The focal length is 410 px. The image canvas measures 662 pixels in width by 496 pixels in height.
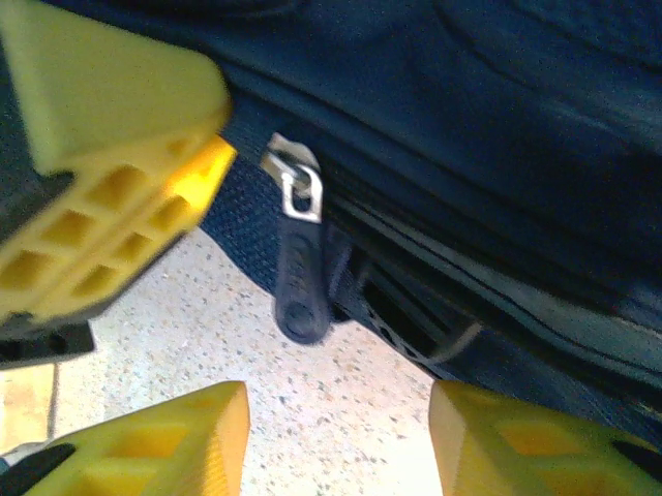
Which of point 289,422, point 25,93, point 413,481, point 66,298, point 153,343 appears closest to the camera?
point 25,93

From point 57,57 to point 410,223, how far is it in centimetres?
6.6

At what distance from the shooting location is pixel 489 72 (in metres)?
0.065

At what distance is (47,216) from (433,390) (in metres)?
0.082

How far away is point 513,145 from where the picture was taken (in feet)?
0.213

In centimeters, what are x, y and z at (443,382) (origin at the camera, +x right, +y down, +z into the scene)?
(2.4, 2.8, 8.6)

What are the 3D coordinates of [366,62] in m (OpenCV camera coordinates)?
(0.006, -0.035, 0.074)

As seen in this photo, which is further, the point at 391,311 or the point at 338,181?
the point at 391,311

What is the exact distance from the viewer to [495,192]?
0.219 feet

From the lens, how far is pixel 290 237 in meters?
0.081

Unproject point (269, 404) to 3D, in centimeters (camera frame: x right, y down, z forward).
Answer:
(-3.3, 8.1, 21.4)

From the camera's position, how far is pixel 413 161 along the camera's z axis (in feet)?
0.237

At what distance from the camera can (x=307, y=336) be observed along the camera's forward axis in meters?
0.087

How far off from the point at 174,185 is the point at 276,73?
0.106 feet

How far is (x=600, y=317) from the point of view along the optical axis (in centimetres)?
6.4

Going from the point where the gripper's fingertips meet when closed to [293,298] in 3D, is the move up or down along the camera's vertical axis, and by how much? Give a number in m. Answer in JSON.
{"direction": "up", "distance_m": 0.025}

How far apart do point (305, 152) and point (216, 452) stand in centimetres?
5.8

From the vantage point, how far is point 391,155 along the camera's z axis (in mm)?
74

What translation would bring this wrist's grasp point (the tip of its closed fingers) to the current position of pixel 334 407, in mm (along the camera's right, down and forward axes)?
(0, 39, 99)

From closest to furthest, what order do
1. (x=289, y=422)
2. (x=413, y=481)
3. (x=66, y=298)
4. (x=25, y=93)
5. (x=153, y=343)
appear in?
(x=25, y=93), (x=66, y=298), (x=413, y=481), (x=289, y=422), (x=153, y=343)

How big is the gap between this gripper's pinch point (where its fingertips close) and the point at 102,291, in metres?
0.062

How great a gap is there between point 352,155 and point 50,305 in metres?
0.072

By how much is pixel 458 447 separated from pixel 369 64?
0.238ft

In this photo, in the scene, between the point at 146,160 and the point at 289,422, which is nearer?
the point at 146,160

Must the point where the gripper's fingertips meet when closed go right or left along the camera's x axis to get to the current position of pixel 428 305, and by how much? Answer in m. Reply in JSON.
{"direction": "right", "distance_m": 0.021}

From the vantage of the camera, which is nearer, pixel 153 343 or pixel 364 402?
pixel 364 402

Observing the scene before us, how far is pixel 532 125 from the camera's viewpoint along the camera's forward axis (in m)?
0.064
